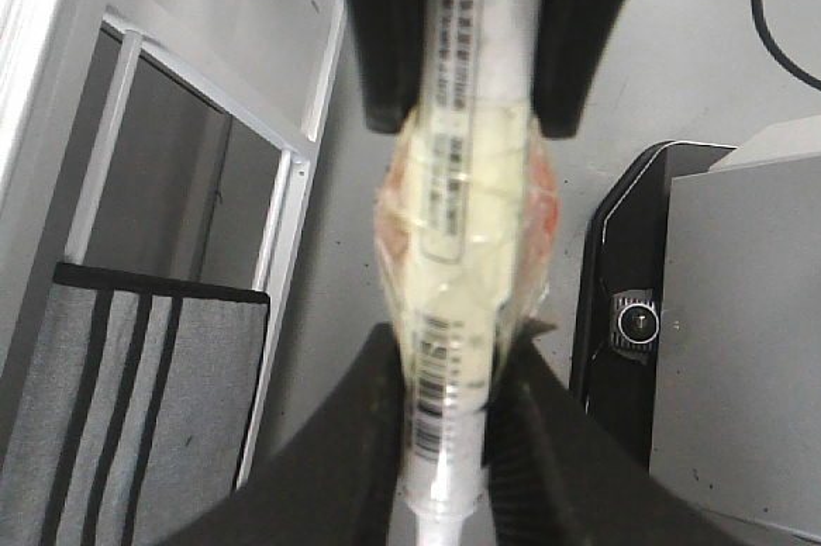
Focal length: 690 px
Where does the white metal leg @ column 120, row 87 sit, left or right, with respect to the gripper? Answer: Going by the photo, left.
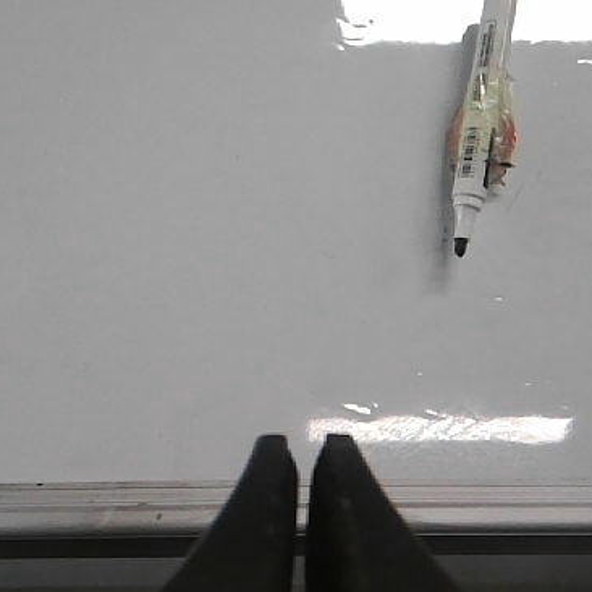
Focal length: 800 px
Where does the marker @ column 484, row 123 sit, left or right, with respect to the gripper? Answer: Going by the photo, right.
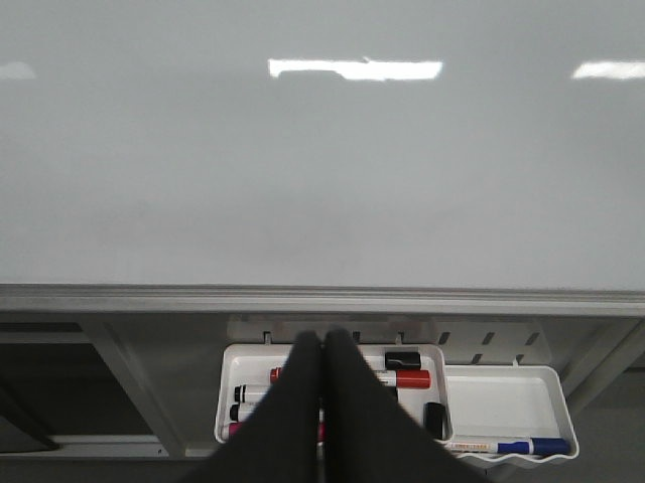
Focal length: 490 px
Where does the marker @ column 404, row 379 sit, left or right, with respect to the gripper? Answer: Going by the photo, right.
